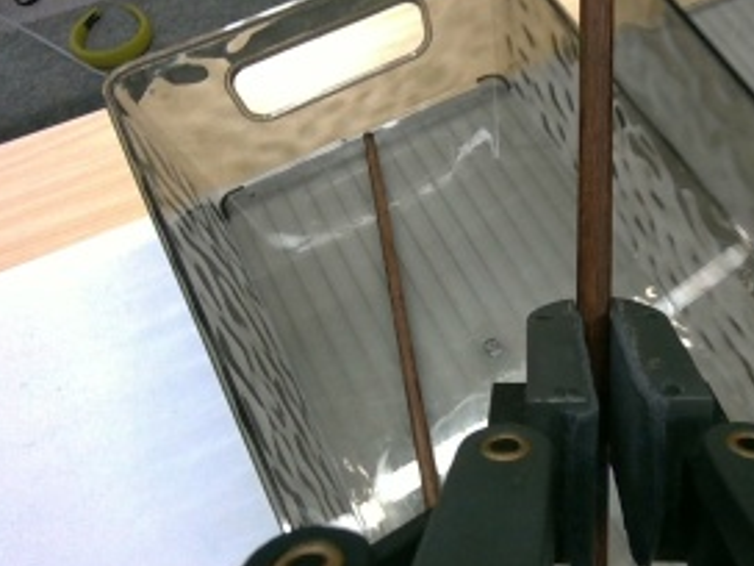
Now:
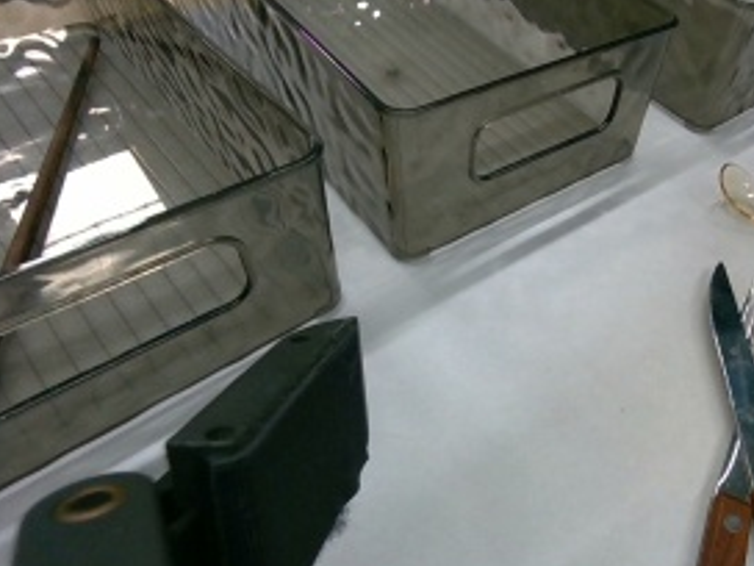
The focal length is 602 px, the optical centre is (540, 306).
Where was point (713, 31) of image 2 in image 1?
out of view
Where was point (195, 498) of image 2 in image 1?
on the gripper
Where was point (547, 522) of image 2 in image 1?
out of view
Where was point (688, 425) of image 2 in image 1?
out of view
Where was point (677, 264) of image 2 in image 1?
out of view
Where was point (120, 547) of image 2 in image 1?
on the gripper
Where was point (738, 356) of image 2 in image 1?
out of view
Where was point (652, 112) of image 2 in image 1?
out of view
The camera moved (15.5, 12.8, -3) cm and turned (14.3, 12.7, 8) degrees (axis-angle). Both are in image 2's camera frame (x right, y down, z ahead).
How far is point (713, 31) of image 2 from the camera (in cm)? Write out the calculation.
Match in image 1: out of view, so can't triangulate
Depth by eye ~ 31.1 cm
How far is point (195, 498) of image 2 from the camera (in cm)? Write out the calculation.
Match in image 1: it moves with the camera, so can't triangulate
Depth by eye ~ 6.3 cm
